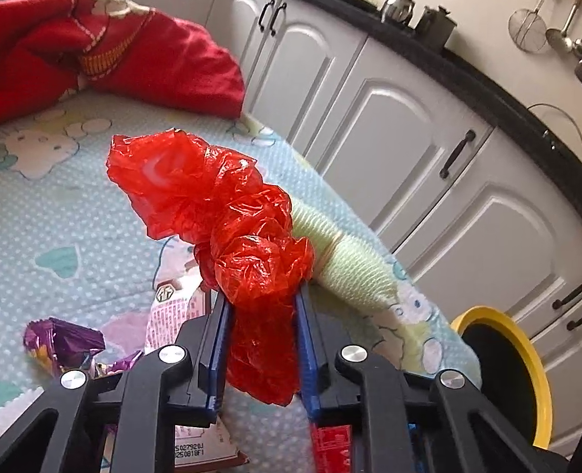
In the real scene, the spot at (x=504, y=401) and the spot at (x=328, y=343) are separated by 54.9 centimetres, point to point.
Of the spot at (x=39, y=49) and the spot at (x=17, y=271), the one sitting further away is the spot at (x=39, y=49).
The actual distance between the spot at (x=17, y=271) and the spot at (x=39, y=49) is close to 22.4 centimetres.
